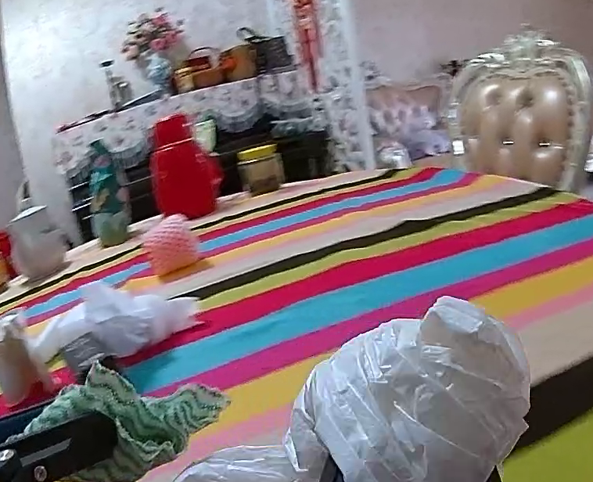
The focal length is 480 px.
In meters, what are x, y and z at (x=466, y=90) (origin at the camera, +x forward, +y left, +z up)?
(1.420, -0.509, 0.497)

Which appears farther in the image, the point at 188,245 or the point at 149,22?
the point at 149,22

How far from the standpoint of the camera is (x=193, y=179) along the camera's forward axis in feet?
3.491

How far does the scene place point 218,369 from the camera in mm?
376

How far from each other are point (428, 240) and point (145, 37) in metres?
2.762

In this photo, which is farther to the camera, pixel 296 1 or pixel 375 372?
pixel 296 1

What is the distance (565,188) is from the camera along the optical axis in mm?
1119

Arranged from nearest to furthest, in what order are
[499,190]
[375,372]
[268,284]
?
[375,372] < [268,284] < [499,190]

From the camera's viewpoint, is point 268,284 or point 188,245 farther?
point 188,245

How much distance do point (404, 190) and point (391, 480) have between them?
2.652 feet

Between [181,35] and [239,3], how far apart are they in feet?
1.536

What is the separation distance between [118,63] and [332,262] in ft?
9.229

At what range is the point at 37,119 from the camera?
266.9 cm

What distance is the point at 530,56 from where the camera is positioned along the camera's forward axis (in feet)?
3.985

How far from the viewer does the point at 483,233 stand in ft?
1.804

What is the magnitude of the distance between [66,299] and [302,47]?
256.9cm

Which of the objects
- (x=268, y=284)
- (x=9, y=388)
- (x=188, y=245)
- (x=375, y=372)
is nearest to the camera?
(x=375, y=372)

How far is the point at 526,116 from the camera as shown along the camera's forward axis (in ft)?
3.959

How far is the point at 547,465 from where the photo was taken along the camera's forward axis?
0.191m

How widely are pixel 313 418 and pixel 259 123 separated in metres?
2.948

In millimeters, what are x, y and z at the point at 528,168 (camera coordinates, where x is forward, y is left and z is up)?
(1204, -617, 219)

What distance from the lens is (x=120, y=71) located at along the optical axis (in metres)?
2.815

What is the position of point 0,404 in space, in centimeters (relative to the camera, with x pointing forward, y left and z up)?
(42.1, 32.4, -14.6)
